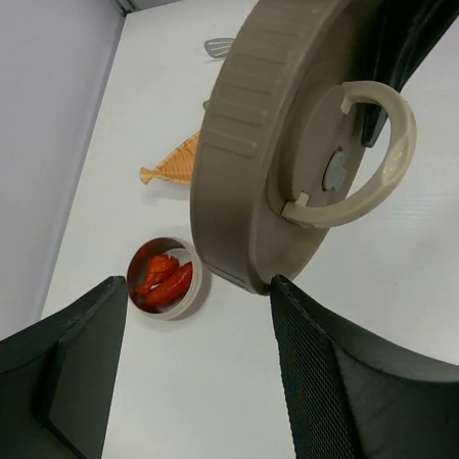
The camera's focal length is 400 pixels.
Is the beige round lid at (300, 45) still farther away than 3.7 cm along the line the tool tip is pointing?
no
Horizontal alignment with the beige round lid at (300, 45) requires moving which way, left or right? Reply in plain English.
Right, judging by the image.
